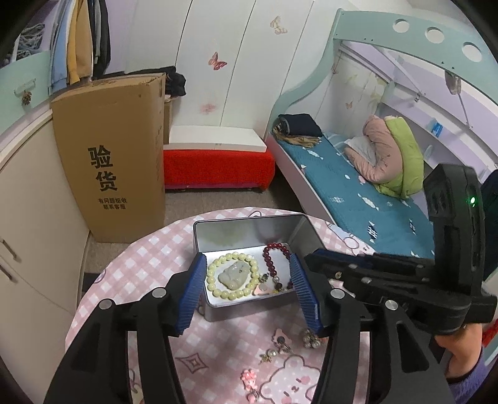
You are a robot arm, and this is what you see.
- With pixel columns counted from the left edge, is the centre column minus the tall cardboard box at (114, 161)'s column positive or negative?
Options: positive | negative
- positive
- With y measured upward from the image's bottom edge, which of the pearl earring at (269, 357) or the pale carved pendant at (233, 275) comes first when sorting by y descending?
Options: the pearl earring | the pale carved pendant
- the pale carved pendant
